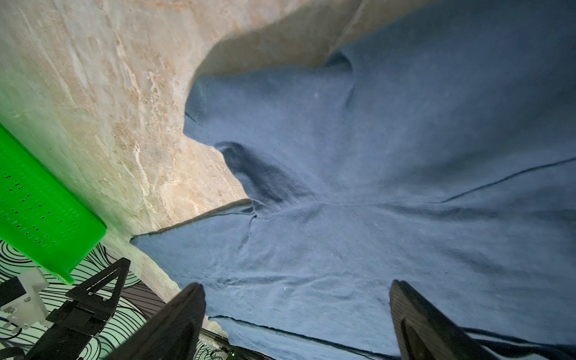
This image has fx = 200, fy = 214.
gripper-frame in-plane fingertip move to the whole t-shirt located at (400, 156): right by 5.0 centimetres / up by 5.4 centimetres
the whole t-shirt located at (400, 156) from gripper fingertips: 7.8 centimetres
